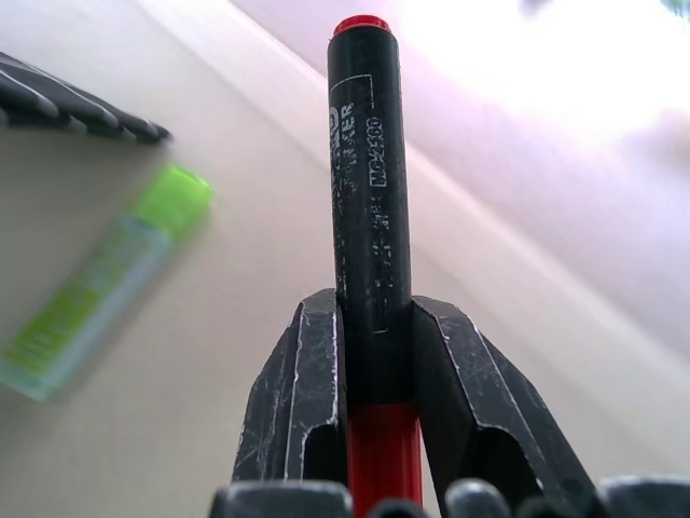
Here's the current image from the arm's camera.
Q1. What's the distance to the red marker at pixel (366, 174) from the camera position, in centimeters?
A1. About 9.1 centimeters from the camera.

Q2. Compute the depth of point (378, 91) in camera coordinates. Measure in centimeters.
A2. Somewhere near 9.4 centimeters.

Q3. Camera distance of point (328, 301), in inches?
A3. That's 3.5 inches.

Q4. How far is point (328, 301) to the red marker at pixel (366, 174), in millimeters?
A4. That's roughly 28 millimeters.

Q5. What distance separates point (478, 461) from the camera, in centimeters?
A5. Close to 6.0 centimeters.

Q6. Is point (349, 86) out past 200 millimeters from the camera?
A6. No

